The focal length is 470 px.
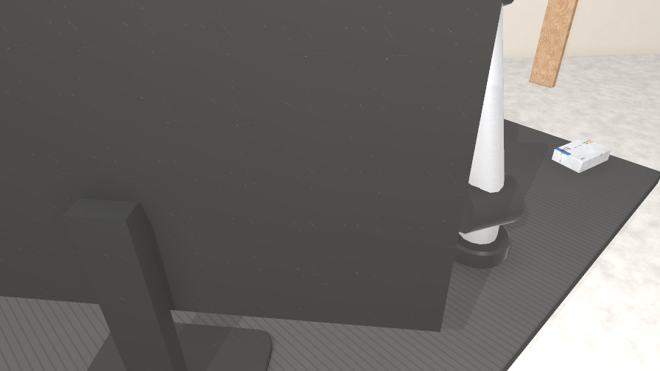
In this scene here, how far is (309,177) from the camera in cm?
37.6

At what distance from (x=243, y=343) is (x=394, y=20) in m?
0.463

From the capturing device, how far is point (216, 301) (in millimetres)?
471

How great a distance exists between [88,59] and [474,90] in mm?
275

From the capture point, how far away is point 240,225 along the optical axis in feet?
1.352

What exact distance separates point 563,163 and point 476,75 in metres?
0.773

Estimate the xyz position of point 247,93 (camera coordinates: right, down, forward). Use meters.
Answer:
(-0.060, -0.067, 0.341)

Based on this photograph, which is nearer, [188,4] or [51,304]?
[188,4]

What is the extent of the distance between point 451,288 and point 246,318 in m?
0.303

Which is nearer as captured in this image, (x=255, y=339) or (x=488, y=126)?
(x=255, y=339)

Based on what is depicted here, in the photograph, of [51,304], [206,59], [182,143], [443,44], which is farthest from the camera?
[51,304]

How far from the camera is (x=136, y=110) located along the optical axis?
35.9 cm

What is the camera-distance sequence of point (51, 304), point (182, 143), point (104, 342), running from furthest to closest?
point (51, 304) → point (104, 342) → point (182, 143)

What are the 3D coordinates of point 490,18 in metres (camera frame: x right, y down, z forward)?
(0.101, -0.105, 0.295)

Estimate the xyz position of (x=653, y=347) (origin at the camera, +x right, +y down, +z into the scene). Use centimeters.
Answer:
(96.8, 48.7, 140.7)

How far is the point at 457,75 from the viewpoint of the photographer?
0.317 m

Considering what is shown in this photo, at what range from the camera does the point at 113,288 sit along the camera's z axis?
1.434ft

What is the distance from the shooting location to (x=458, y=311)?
0.661 m

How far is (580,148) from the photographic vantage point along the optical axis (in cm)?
99.0

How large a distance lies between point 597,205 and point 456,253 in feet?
1.088

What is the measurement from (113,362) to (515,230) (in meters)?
0.648

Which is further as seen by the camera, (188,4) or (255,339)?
(255,339)

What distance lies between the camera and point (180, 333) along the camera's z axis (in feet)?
2.038
